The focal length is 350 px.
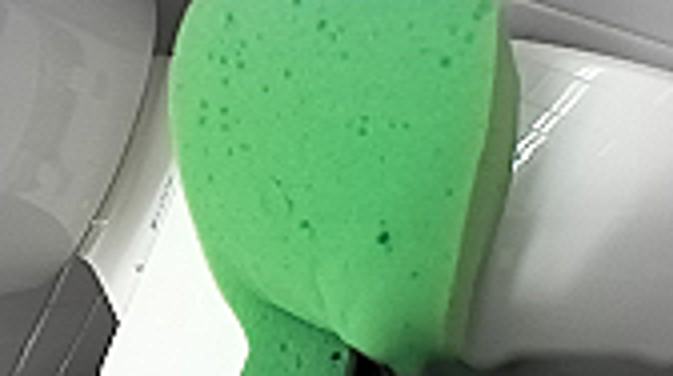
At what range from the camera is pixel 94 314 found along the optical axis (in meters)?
0.675

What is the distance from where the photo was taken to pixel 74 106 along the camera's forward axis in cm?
26.1

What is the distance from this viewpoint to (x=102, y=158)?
0.294 metres

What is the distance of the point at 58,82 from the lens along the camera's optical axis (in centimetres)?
24.7

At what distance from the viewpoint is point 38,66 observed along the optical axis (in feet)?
0.773

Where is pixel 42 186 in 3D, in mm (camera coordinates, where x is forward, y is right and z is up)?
(269, -221, 4)

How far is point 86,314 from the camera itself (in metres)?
0.660

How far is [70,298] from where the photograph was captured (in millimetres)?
614

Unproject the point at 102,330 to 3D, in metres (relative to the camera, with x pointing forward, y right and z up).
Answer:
(0.711, -0.459, -0.284)

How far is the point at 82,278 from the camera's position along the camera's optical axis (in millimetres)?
609

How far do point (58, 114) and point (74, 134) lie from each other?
19mm

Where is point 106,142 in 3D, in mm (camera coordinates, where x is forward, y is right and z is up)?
(291, -184, 41)

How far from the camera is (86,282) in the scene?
2.031 ft
